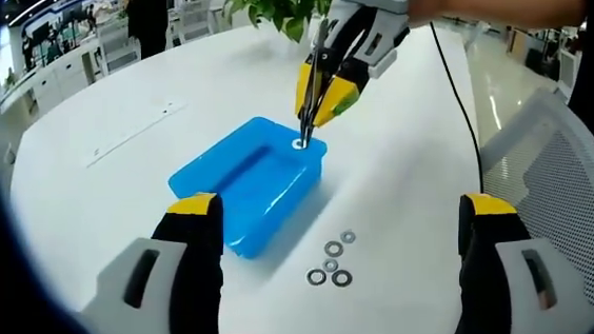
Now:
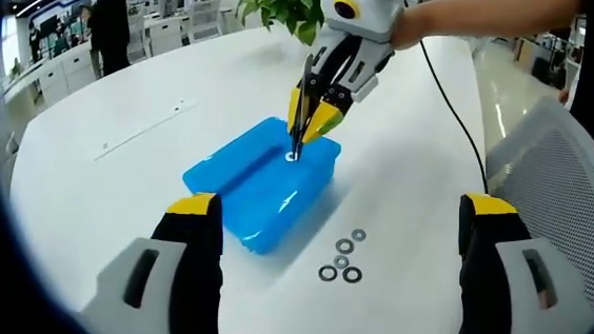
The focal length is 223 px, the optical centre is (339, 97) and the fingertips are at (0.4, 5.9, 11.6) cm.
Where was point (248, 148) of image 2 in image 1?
[235, 148]
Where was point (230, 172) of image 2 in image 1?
[218, 173]
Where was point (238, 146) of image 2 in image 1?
[225, 147]
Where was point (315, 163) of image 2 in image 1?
[304, 162]
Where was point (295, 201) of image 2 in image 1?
[282, 203]
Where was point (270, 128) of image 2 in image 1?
[256, 127]
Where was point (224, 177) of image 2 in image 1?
[212, 179]
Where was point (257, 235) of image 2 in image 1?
[242, 240]
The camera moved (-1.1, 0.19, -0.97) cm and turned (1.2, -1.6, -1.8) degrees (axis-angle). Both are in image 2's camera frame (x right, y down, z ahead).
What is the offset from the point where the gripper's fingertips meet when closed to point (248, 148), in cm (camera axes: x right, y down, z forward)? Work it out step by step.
In image 1: (235, 148)
Lens distortion: small
Without the rotation = (235, 148) rotated by (-1.2, 1.6, 1.8) degrees = (240, 149)
Parallax in x = 240 − 248 = -8 px, too small to triangulate
Estimated depth ≈ 28.2 cm
Right of the camera ≈ -12.5 cm
Down from the camera ≈ 6.9 cm
Offset = (right, down, depth) − fingertips = (-12.5, 6.9, 28.2) − (0.4, 5.9, 11.6) = (-12.9, 1.0, 16.6) cm
Is that point where the fingertips would close? no
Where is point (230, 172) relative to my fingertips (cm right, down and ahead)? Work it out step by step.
In image 1: (218, 173)
Lens distortion: too large to triangulate
Estimated depth ≈ 25.8 cm
Right of the camera ≈ -14.5 cm
Down from the camera ≈ 9.9 cm
Offset = (right, down, depth) − fingertips = (-14.5, 9.9, 25.8) − (0.4, 5.9, 11.6) = (-14.9, 4.0, 14.2) cm
Is that point where the fingertips would close? no
